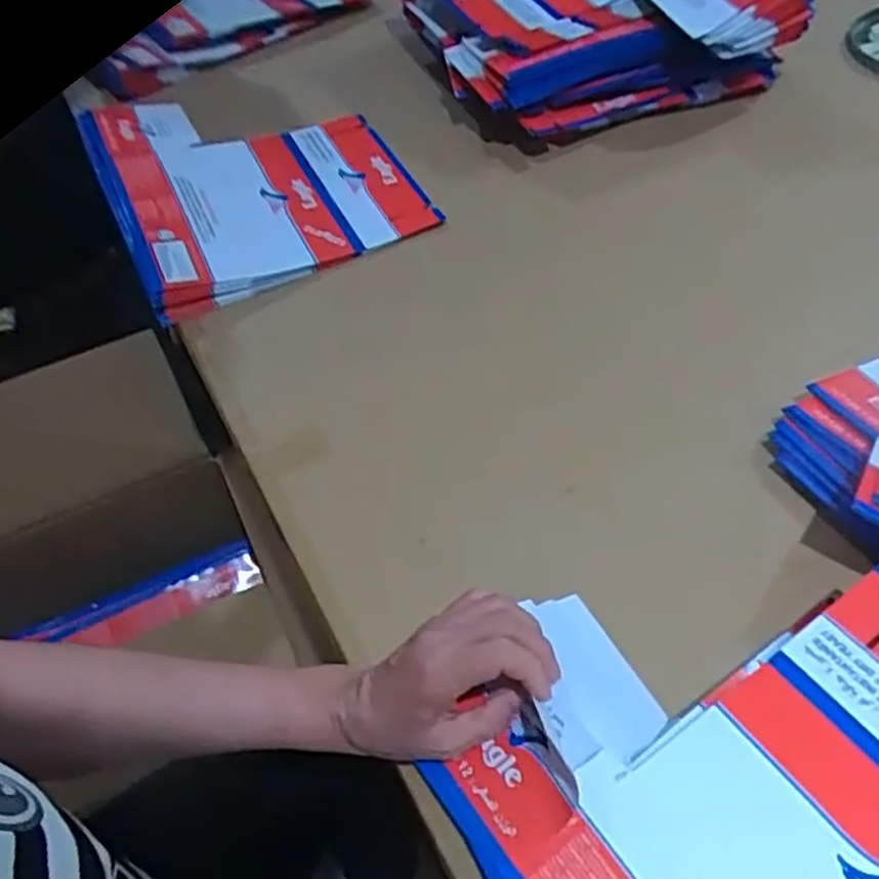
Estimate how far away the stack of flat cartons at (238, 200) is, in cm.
81.7
